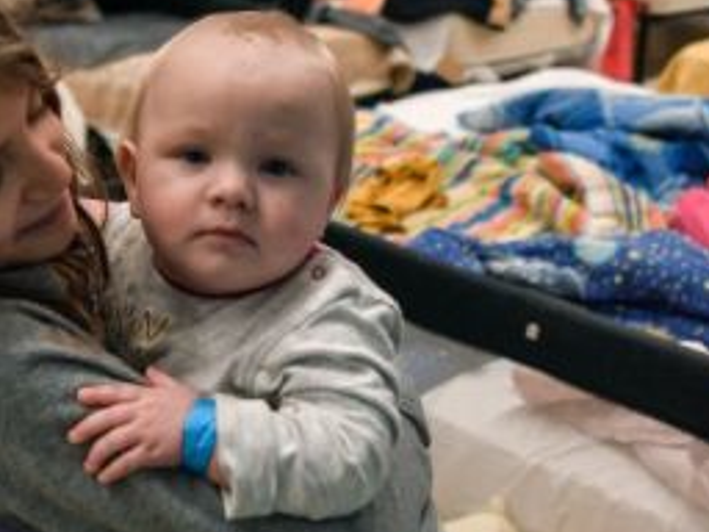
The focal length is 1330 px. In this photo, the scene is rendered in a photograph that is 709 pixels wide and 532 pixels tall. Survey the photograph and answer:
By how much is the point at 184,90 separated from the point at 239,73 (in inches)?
1.8

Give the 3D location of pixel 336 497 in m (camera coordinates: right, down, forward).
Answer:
(-0.01, 0.15, 0.88)

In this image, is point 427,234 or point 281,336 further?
point 427,234

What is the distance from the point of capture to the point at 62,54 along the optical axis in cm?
382

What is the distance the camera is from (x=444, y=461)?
204cm

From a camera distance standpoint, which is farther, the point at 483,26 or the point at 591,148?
the point at 483,26

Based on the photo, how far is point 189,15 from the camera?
165 inches

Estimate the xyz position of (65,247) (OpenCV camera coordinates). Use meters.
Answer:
(-0.21, -0.01, 0.94)

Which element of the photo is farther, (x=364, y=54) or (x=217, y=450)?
(x=364, y=54)

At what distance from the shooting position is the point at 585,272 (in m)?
2.39

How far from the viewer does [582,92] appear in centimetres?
339

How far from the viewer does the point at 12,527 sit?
2.90 feet

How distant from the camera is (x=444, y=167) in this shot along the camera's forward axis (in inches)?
117

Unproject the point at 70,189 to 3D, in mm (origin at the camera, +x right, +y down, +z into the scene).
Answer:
(-207, -56, 958)

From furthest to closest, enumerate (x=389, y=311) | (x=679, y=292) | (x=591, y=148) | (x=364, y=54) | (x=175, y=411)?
(x=364, y=54)
(x=591, y=148)
(x=679, y=292)
(x=389, y=311)
(x=175, y=411)

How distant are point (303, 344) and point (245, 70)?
0.71ft

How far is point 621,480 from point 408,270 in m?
0.42

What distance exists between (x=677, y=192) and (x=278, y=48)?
2.18 m

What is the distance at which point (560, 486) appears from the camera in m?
1.93

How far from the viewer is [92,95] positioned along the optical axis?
364cm

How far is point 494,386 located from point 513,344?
0.12 metres

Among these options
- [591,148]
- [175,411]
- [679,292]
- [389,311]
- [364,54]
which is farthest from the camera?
[364,54]

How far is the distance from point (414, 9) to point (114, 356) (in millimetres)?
3834
